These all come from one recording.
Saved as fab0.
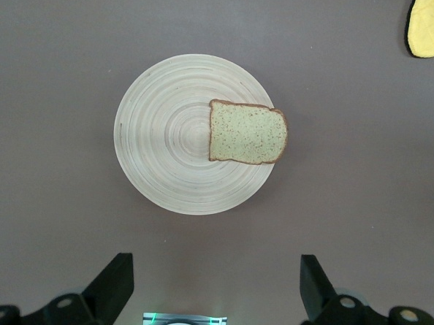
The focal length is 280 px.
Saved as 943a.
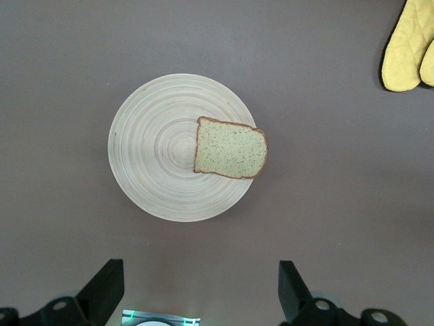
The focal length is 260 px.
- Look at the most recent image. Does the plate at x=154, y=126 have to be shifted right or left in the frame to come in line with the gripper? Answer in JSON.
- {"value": "right"}
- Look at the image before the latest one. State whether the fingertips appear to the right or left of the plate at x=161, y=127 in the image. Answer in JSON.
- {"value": "right"}
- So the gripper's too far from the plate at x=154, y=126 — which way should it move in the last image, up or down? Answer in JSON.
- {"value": "up"}
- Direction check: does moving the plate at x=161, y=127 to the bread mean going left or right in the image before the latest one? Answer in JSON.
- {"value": "right"}
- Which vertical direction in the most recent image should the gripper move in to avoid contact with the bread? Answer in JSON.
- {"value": "down"}
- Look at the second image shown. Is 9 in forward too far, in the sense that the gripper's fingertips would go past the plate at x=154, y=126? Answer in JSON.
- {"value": false}
